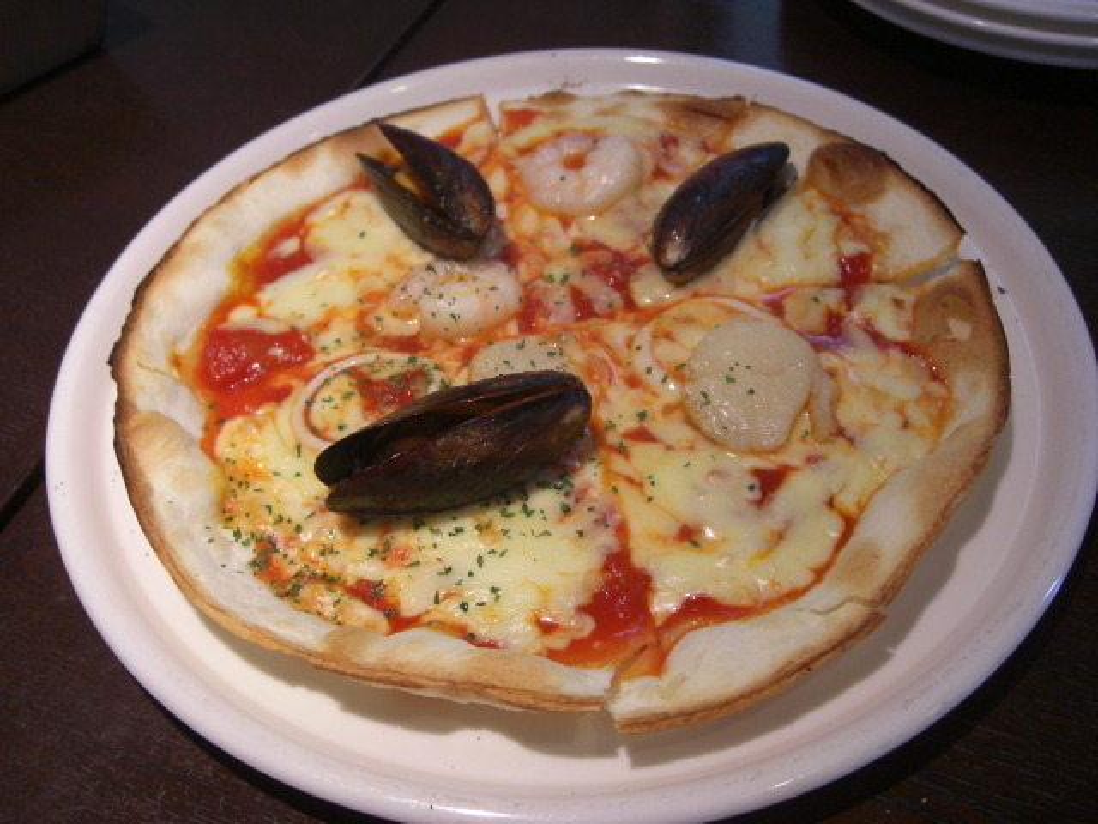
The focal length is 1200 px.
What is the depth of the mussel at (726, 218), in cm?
37.1
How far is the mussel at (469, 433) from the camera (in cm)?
31.2
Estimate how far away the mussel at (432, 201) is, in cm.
38.1
